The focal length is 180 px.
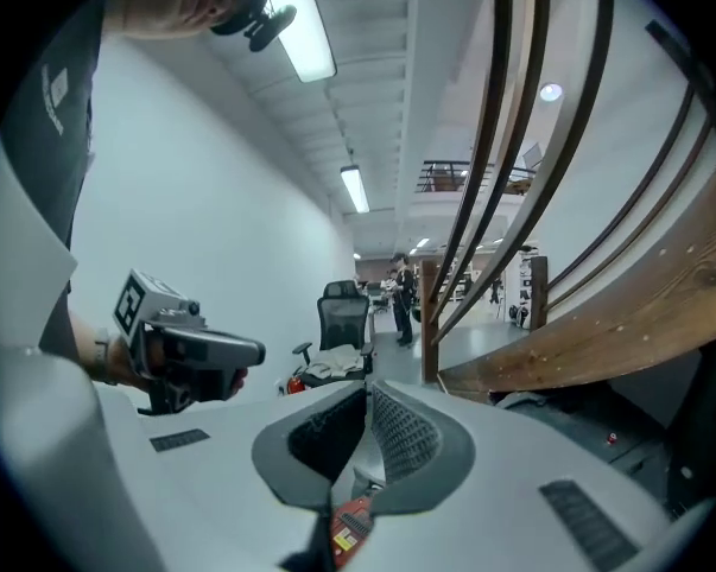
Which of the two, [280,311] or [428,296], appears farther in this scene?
[428,296]

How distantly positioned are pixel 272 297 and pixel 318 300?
55.4 centimetres

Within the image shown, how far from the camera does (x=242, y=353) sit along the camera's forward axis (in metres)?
0.161

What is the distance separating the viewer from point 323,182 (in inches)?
101.78

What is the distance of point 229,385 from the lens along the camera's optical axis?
177 mm

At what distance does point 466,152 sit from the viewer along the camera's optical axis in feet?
10.637

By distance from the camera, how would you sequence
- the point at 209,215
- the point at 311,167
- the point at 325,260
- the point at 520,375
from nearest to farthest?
the point at 520,375, the point at 209,215, the point at 311,167, the point at 325,260

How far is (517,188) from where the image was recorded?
2913mm

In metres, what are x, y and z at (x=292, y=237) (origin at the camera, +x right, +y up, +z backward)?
(-0.676, 0.497, -1.781)

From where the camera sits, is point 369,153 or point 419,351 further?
point 419,351

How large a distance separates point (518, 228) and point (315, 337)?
212.1cm

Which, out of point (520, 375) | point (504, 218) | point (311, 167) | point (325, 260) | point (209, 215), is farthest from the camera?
point (504, 218)

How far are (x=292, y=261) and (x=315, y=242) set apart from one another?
2.308 ft

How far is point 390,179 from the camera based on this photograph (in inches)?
104.30

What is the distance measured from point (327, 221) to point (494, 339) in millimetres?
3659

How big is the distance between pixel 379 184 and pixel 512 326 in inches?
157.86

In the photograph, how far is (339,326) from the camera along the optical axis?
1.776 meters

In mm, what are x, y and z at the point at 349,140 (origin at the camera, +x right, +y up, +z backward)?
(-111, 1641, -1715)

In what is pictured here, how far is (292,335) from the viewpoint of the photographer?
1624 mm

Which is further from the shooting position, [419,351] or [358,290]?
[419,351]

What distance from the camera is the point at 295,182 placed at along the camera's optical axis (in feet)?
6.010

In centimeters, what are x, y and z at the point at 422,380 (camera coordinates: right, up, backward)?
(74.6, -111.2, -188.1)

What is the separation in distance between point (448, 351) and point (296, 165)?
3458 millimetres
